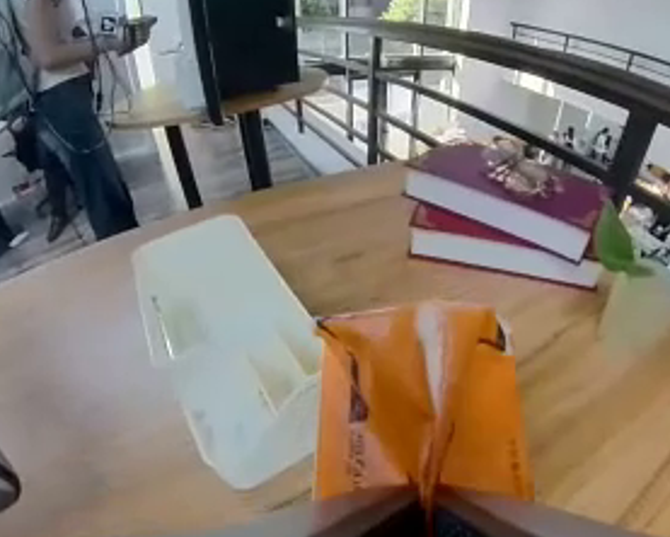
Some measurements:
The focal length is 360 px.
Question: Say the depth of the orange tissue pack at pixel [419, 402].
1) 10 cm
2) 5 cm
3) 7 cm
Answer: 1

Question: What's the camera's distance to the white tissue holder at pixel [223, 344]?
1) 43 cm
2) 27 cm
3) 11 cm
4) 17 cm
Answer: 2

Question: camera to point [654, 126] distance pls
1) 116 cm
2) 54 cm
3) 25 cm
Answer: 2

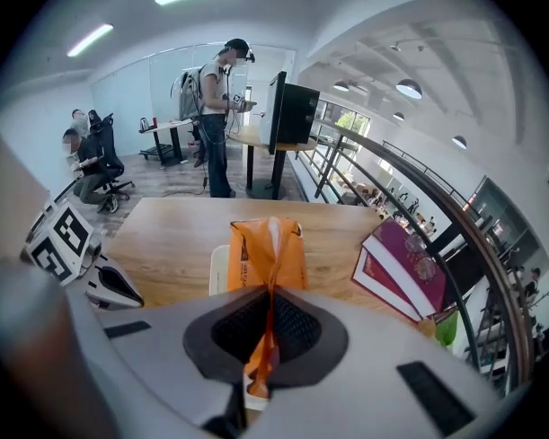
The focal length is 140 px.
Question: Say the depth of the dark monitor at pixel [294, 109].
1) 21 cm
2) 11 cm
3) 43 cm
4) 88 cm
Answer: 4

Question: What's the camera's distance to the orange tissue pack at pixel [267, 253]?
1) 1 cm
2) 2 cm
3) 5 cm
4) 11 cm
Answer: 4

Question: camera to point [302, 188] distance pls
1) 193 cm
2) 97 cm
Answer: 1

